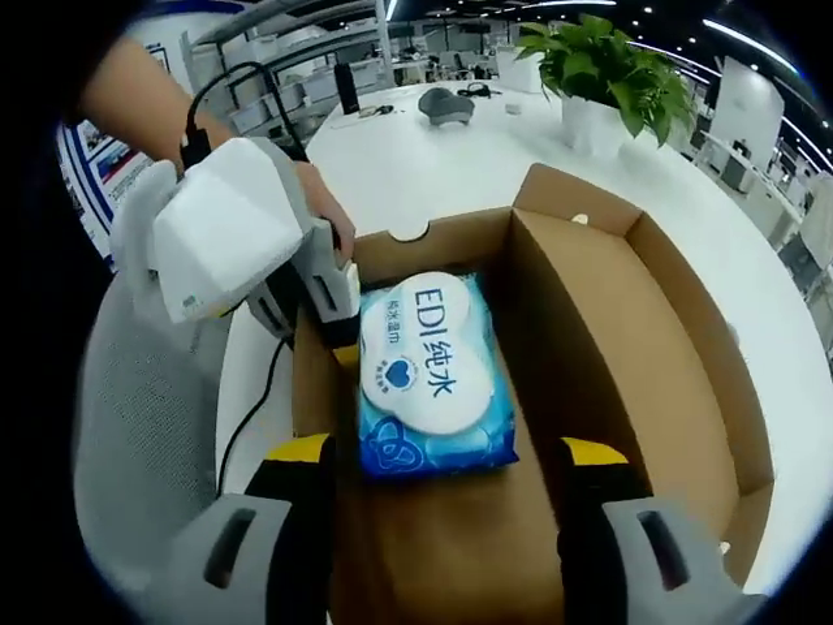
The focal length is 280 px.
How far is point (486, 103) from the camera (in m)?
0.68
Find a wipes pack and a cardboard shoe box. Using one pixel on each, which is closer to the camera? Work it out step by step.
Wipes pack: at (435, 404), depth: about 13.8 cm
Cardboard shoe box: at (622, 358), depth: about 11.6 cm
Compare the depths: 11.6 < 13.8
Closer to the camera: cardboard shoe box
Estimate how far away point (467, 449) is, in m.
0.13
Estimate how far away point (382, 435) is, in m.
0.14
